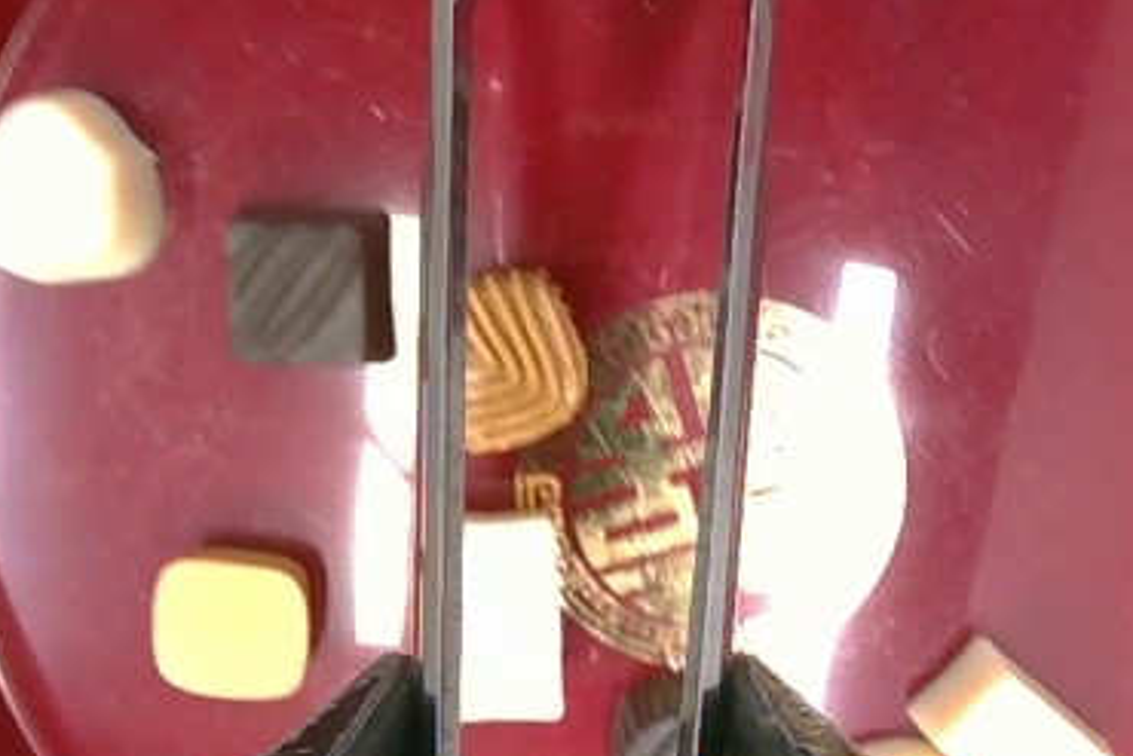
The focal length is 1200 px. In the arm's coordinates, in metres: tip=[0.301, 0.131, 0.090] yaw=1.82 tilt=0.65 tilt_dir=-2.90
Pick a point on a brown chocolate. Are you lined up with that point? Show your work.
Brown chocolate: at (310, 276)
Going straight down, the gripper lands at: (572, 556)
Error right in the image ~ -0.043 m
Error up in the image ~ 0.048 m
Image right, in the arm's axes = (cos(yaw), sin(yaw)) = (cos(1.82), sin(1.82)) = (-0.247, 0.969)
Image up, in the arm's axes = (-sin(yaw), cos(yaw)) = (-0.969, -0.247)
Move = error right * image right + error up * image up = -0.043 * (-0.247, 0.969) + 0.048 * (-0.969, -0.247) = (-0.036, -0.054) m
New position = tip + move = (0.301, 0.131) + (-0.036, -0.054) = (0.265, 0.077) m
Distance to move = sqrt((-0.036)**2 + (-0.054)**2) = 0.065 m
Lined up (within 0.02 m)? 0.065 >= 0.02, so no
